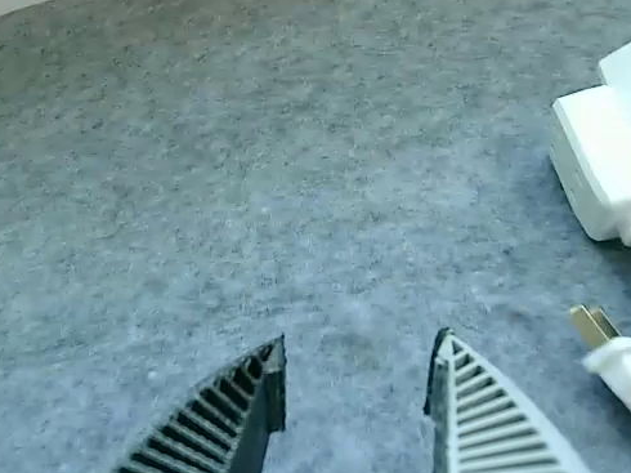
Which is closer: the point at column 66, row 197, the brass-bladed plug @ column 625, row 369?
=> The brass-bladed plug @ column 625, row 369
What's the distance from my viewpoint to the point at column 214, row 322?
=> 22.9 cm
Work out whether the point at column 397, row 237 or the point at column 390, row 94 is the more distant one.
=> The point at column 390, row 94
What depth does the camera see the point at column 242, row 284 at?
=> 23.6 cm
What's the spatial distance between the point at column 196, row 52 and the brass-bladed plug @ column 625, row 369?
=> 27.6 cm
